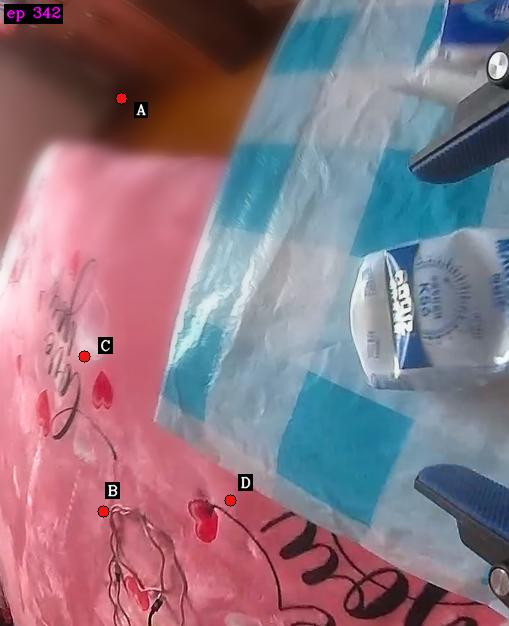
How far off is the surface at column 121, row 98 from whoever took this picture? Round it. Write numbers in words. One hundred ninety-six centimetres
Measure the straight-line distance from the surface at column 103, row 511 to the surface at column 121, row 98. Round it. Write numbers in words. Two hundred twenty centimetres
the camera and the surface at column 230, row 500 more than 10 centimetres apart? Yep
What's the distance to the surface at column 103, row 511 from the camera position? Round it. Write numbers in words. Forty-six centimetres
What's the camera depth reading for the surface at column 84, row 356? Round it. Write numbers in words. Fifty-three centimetres
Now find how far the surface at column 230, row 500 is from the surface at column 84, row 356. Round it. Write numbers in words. Thirty-two centimetres
